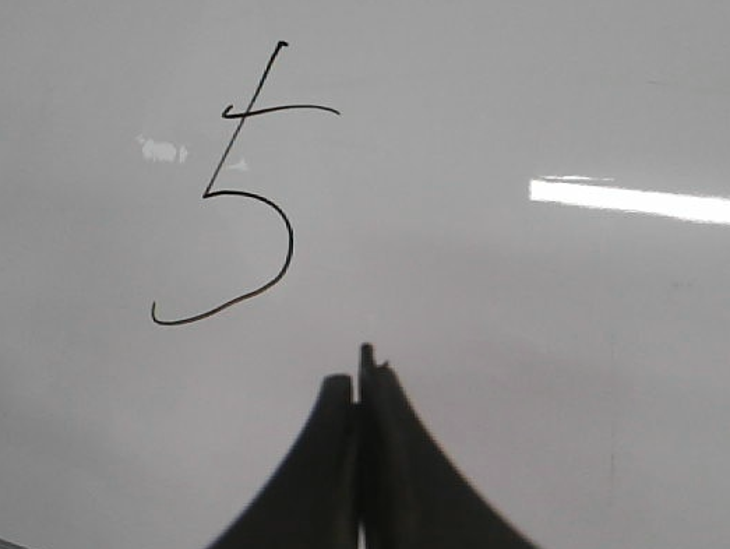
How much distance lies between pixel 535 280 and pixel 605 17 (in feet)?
0.462

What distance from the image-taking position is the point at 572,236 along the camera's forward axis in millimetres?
363

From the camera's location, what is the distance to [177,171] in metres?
0.436

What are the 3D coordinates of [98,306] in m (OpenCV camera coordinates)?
(-0.177, 0.021, 0.456)

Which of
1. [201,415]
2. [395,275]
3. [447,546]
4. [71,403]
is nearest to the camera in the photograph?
[447,546]

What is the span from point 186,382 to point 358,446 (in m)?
0.368

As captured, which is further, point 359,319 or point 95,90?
point 95,90

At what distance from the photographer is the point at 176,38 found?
434 millimetres

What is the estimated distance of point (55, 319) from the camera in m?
0.467

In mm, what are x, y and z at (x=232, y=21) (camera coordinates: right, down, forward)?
(-83, -158, 421)

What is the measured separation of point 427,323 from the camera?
388 millimetres

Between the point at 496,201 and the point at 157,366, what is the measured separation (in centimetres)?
23.7

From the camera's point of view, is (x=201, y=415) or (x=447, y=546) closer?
(x=447, y=546)

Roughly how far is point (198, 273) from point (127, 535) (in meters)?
0.178

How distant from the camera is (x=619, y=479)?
35.6cm

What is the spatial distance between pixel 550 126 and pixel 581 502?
19.4cm

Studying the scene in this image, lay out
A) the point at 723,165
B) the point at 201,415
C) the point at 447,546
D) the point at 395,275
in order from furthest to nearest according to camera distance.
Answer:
the point at 201,415
the point at 395,275
the point at 723,165
the point at 447,546

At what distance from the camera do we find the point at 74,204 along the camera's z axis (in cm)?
46.1

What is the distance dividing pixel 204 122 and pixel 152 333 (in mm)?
139

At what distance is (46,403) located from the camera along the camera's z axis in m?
0.471

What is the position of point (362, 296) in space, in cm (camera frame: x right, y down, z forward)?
(-0.2, 1.3, 40.0)

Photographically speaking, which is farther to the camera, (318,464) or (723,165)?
(723,165)

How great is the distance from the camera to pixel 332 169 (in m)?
0.404
